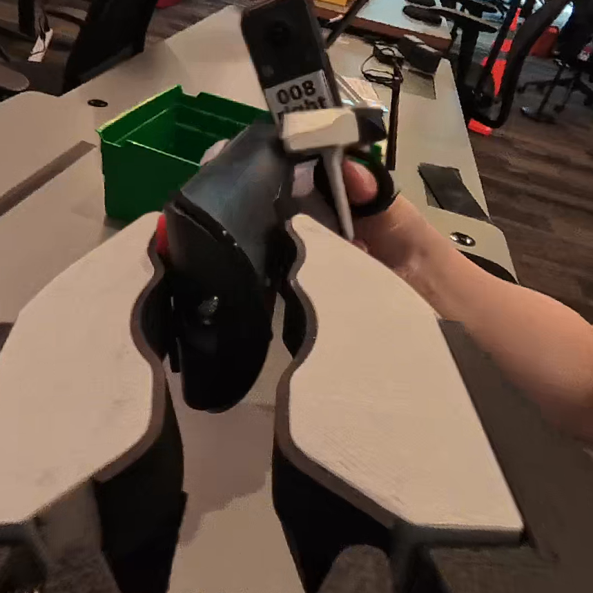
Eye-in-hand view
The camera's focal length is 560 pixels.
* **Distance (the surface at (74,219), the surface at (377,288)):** 547 mm
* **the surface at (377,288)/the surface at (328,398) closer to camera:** the surface at (328,398)
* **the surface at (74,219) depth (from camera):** 579 mm
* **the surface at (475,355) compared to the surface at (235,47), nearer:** the surface at (475,355)
